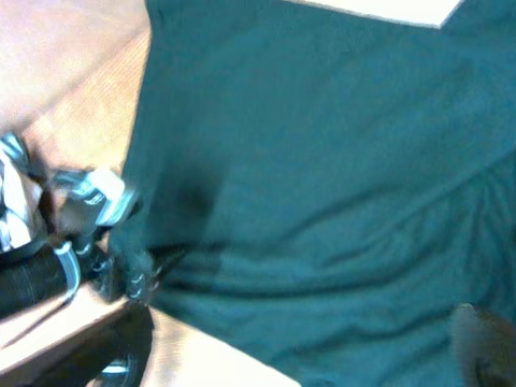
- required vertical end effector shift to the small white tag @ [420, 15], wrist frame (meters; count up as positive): 0.09
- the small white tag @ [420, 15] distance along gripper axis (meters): 0.32
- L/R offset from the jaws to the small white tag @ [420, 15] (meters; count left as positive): -0.12
